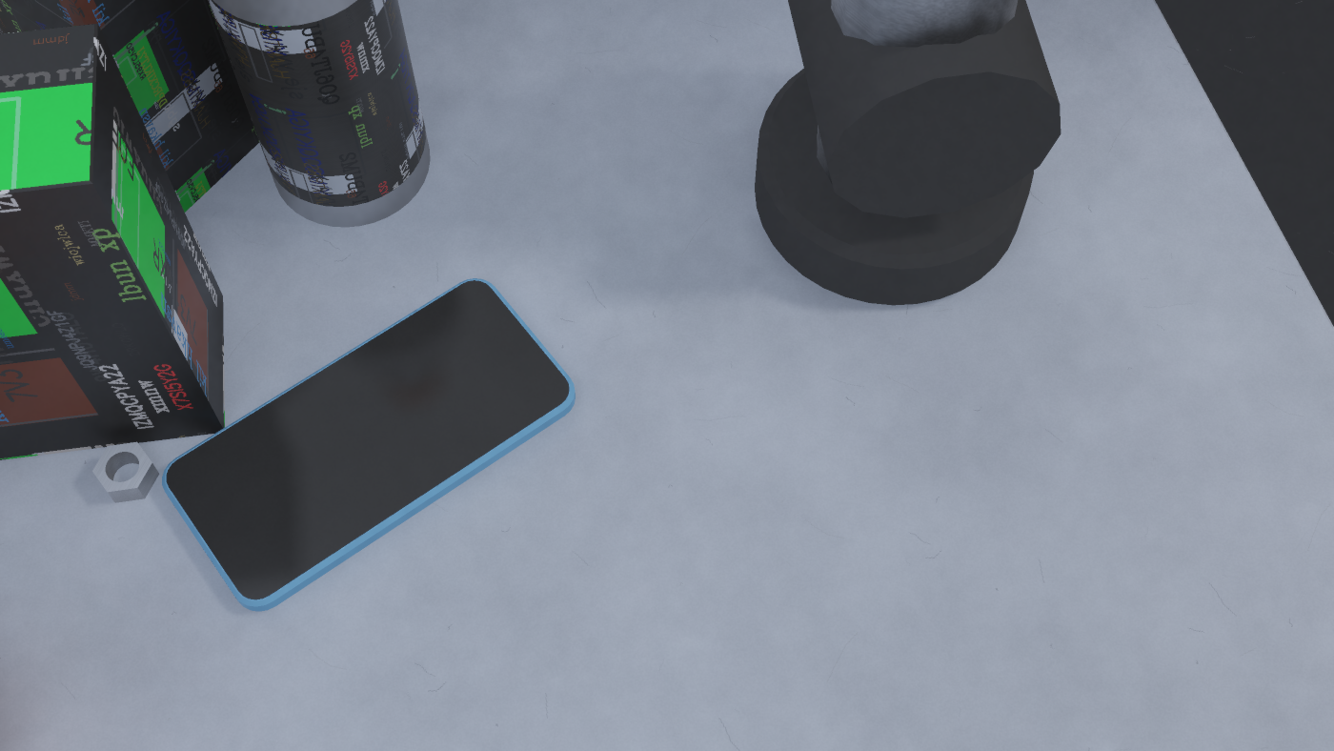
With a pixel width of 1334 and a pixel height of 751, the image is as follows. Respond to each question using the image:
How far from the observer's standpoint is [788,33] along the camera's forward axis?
0.73 metres

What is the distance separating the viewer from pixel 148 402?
60.3cm

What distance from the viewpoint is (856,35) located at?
0.56m

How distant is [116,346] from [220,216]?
0.13 metres

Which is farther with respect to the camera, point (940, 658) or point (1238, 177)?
point (1238, 177)

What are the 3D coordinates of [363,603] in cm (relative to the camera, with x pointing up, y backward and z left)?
(-8.3, -59.9, 11.1)

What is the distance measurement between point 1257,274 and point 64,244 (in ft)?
1.49

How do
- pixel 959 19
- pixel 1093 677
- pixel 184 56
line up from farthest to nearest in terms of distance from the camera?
pixel 184 56 > pixel 1093 677 > pixel 959 19

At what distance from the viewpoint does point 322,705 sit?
581mm

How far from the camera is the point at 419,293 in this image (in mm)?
662

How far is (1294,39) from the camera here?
177.8cm

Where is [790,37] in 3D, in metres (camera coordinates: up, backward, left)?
(0.149, -0.725, -0.054)

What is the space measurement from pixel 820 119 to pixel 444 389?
0.18 metres

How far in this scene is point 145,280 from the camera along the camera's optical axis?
0.54 meters

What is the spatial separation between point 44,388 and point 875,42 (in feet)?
1.04

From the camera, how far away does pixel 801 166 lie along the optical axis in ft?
2.13

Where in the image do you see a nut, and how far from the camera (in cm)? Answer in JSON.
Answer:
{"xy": [119, 459], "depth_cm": 62.1}

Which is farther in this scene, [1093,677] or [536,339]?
[536,339]
